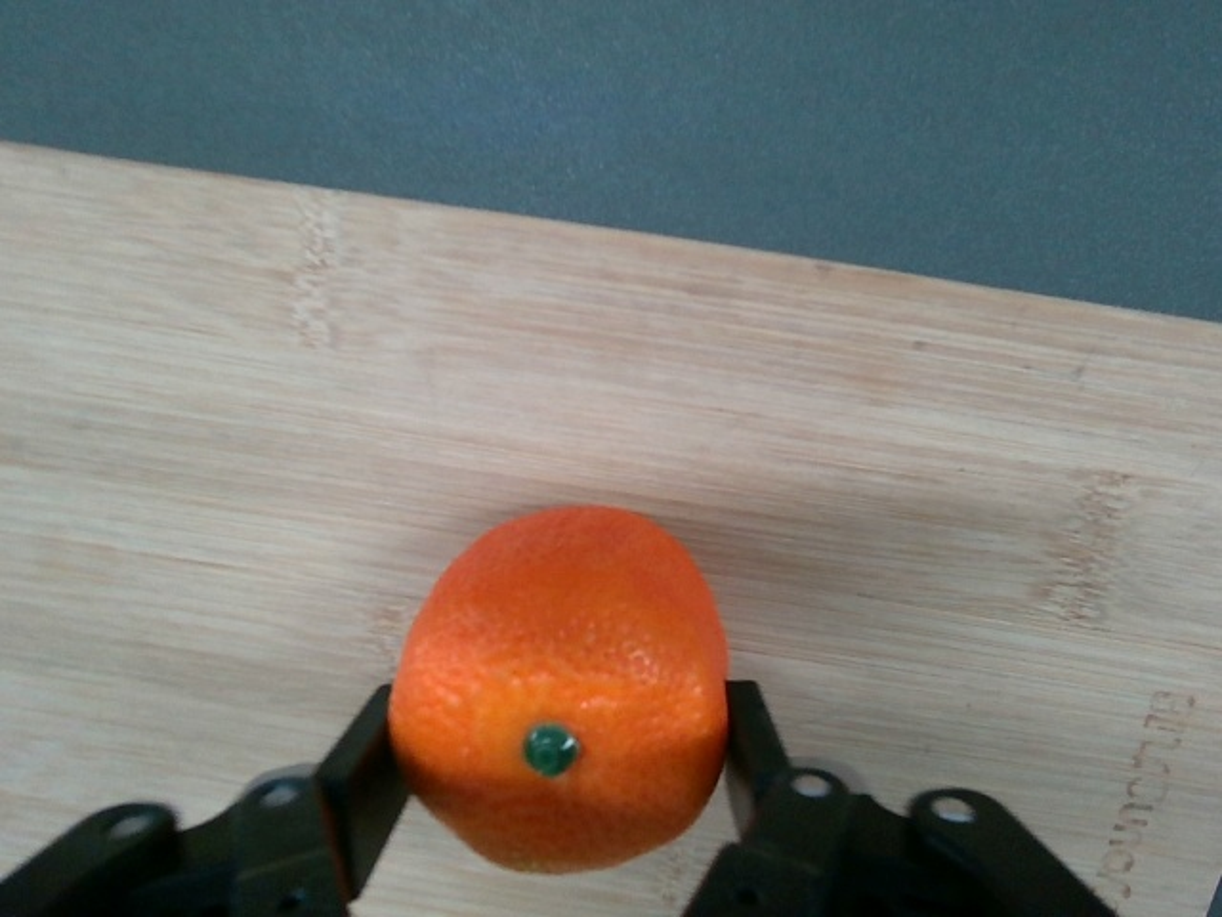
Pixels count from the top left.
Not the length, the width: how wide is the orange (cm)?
around 6.1 centimetres

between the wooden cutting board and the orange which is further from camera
the wooden cutting board

